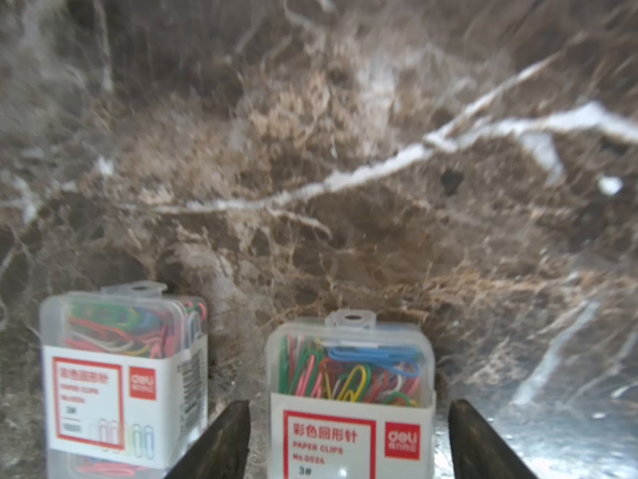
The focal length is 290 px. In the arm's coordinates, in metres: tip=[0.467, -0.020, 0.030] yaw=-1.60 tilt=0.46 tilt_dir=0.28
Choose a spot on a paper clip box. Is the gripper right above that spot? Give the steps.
Paper clip box: pixel (351, 442)
Going straight down, the gripper lands at: (348, 417)
Gap right in the picture ≈ 0.003 m
Gap up in the picture ≈ -0.001 m
Picture right, in the arm's axes = (cos(yaw), sin(yaw)) = (cos(-1.60), sin(-1.60)) = (-0.029, -1.000)
Picture up, in the arm's axes = (-sin(yaw), cos(yaw)) = (1.000, -0.029)
Move = gap right · picture right + gap up · picture up = 0.003 · (-0.029, -1.000) + (-0.001) · (1.000, -0.029) = (-0.001, -0.003) m
New position = tip + move = (0.467, -0.020) + (-0.001, -0.003) = (0.466, -0.023) m
Distance to move = √((-0.001)² + (-0.003)²) = 0.003 m
Lined up (within 0.02 m)? 0.003 < 0.02, so yes
